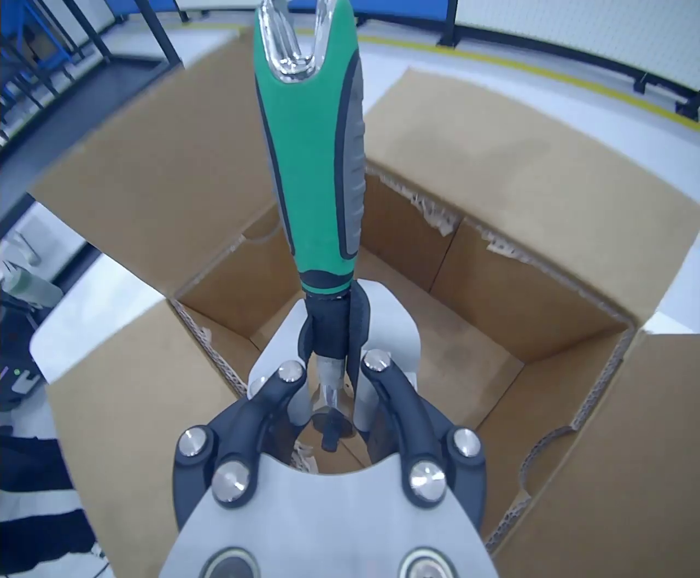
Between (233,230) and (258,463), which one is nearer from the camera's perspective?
(258,463)

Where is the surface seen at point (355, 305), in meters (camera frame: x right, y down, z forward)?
(0.003, 0.007, 0.109)

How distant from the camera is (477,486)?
6.6 cm

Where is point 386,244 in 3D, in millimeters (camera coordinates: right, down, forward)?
(52, -57, 354)

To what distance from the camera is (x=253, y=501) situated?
0.210ft

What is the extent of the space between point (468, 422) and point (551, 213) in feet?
0.795

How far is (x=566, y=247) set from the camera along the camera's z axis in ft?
0.642

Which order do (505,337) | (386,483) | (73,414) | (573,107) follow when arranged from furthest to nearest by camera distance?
(573,107) → (505,337) → (73,414) → (386,483)

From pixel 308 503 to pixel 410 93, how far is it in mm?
347

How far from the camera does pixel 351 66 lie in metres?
0.066

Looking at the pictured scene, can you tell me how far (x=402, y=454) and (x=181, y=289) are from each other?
0.853ft

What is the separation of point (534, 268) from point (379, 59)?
7.209ft

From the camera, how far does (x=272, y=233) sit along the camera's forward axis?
291 mm

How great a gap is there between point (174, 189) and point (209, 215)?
35 mm

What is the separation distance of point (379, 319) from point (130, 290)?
20.77 inches

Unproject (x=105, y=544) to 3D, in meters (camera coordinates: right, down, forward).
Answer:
(-0.162, 0.169, 0.156)

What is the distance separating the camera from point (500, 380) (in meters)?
0.322

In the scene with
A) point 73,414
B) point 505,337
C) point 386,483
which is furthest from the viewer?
point 505,337

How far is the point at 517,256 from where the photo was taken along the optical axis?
212 millimetres

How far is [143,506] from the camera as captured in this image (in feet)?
0.542

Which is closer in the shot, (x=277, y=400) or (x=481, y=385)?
(x=277, y=400)

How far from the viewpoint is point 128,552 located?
15.3 centimetres

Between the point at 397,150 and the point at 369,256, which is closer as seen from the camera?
the point at 397,150
